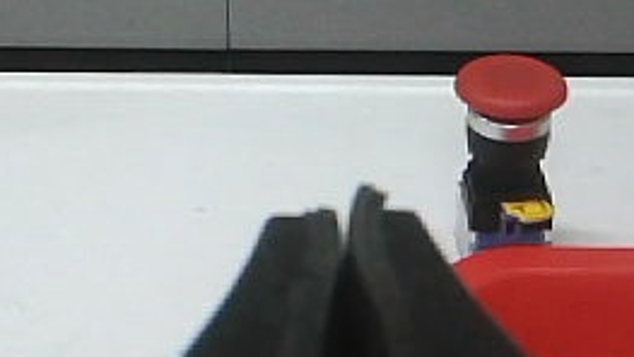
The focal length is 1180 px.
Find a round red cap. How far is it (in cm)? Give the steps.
Location: (512, 88)
Endpoints: (456, 89), (565, 89)
Apparent size = 565 - 456 = 109 px
Physical size ~ 3.6 cm
Distance from the camera = focal length * physical size / apparent size = 1180 * 3.6 / 109 = 39.0 cm
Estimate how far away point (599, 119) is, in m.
0.533
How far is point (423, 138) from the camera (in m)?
0.516
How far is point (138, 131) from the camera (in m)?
0.517
